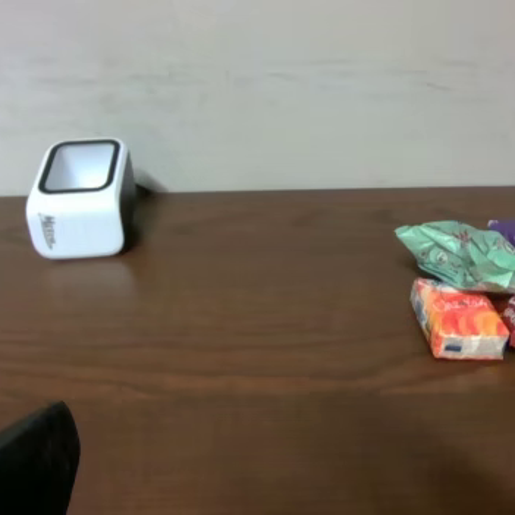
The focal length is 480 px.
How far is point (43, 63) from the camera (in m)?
0.530
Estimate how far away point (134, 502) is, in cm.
25.6
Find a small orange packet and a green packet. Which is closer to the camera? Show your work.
Small orange packet: pixel (464, 329), depth ~ 33.5 cm
Green packet: pixel (464, 254), depth ~ 37.6 cm
Comparison: 33.5 < 37.6
Closer: small orange packet
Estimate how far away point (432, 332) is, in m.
0.344
